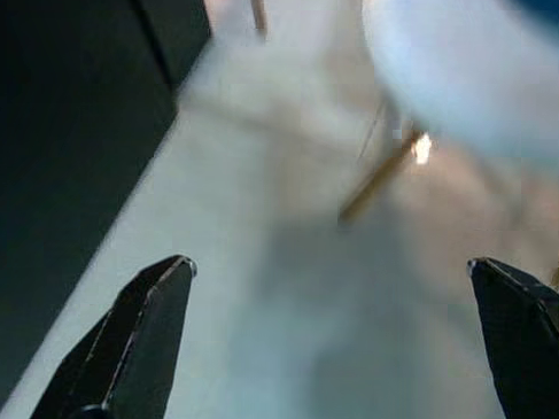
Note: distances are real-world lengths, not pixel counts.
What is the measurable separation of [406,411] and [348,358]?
12.9 centimetres

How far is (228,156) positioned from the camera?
2.864ft

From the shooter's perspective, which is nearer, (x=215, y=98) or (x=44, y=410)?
(x=44, y=410)

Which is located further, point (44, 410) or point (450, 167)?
point (450, 167)

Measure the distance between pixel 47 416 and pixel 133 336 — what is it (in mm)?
16

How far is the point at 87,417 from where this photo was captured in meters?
0.07

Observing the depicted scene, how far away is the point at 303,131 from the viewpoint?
89.2cm

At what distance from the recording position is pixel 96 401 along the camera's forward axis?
0.07 meters

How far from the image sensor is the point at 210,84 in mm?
931

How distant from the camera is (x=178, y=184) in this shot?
85.5 centimetres

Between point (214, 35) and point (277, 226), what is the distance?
1.447ft

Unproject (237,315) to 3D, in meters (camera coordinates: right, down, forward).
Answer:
(-0.071, 0.179, 0.801)

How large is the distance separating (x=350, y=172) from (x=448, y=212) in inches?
7.51

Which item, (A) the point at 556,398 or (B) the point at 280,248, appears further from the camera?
(B) the point at 280,248

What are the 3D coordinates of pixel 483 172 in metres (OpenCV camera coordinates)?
(0.383, -0.069, 0.860)

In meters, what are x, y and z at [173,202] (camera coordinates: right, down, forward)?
(-0.187, -0.013, 0.847)

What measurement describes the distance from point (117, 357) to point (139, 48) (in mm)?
809

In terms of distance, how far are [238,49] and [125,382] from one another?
3.149 feet

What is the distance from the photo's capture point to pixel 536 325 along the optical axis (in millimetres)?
80

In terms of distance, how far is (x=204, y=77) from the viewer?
938 mm

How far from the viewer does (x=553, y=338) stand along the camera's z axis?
7.5 centimetres
